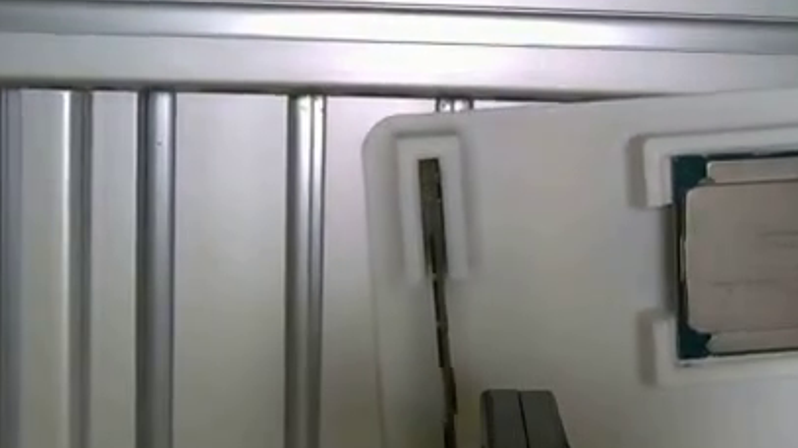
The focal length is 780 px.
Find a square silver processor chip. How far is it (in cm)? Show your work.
Position in the image: (763, 234)
Edges: (764, 160), (764, 350)
Size in pixels = 350 - 160 = 190 px
True size: about 4.9 cm
Distance = focal length * true size / size in pixels = 780 * 4.9 / 190 = 20.1 cm
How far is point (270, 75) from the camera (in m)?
0.20
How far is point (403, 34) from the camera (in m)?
0.21
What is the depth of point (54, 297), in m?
0.20
